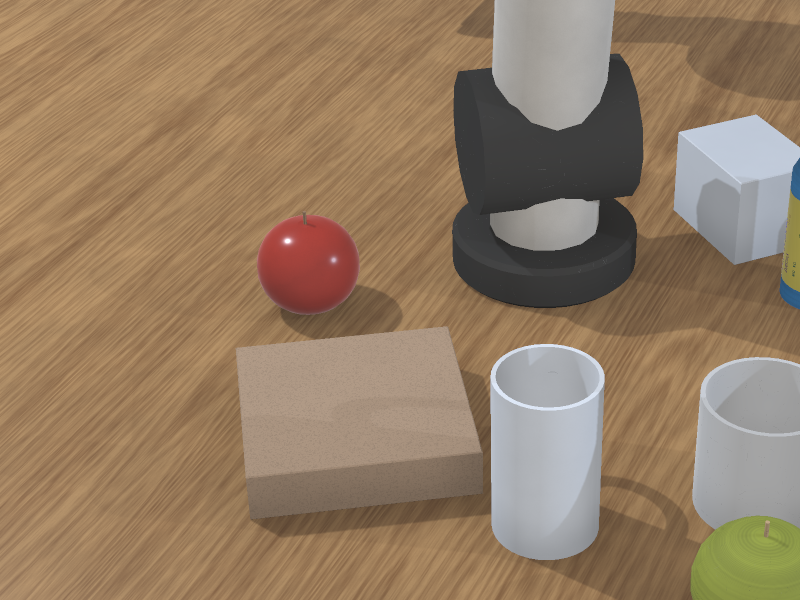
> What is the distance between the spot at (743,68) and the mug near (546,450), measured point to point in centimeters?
73
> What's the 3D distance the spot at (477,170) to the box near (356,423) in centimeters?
24
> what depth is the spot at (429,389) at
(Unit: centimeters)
110
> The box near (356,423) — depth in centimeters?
107
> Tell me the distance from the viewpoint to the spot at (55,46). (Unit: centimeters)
168
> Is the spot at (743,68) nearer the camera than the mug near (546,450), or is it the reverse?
mug near (546,450)
